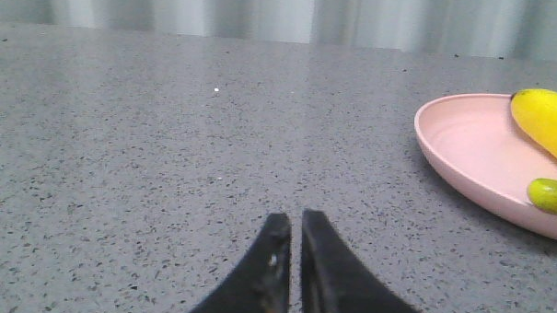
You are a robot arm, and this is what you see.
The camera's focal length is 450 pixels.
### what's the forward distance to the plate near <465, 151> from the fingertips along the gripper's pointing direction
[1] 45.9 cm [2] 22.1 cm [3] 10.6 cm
[2]

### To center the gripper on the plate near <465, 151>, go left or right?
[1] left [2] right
[2]

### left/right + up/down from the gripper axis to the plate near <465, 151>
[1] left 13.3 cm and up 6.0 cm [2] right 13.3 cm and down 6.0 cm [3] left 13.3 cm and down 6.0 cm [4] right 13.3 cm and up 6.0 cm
[2]

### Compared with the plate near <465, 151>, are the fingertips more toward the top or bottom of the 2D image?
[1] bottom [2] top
[1]

